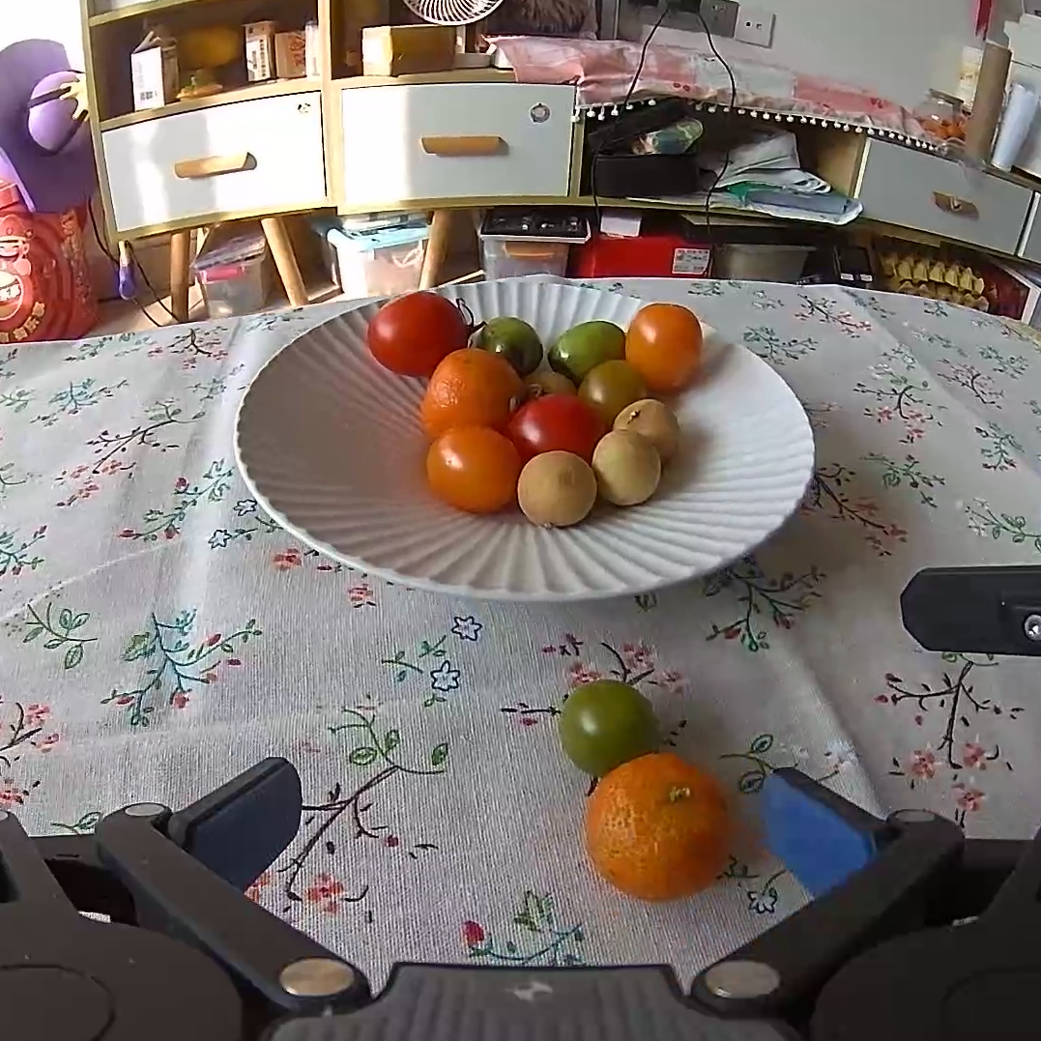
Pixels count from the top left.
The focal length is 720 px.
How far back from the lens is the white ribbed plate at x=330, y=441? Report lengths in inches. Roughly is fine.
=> 8 in
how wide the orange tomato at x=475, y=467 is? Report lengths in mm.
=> 28 mm
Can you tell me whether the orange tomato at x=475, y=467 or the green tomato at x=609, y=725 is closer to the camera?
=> the green tomato
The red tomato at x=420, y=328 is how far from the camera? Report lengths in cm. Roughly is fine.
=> 23 cm
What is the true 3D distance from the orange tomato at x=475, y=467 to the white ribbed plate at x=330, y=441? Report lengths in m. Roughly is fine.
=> 0.05 m
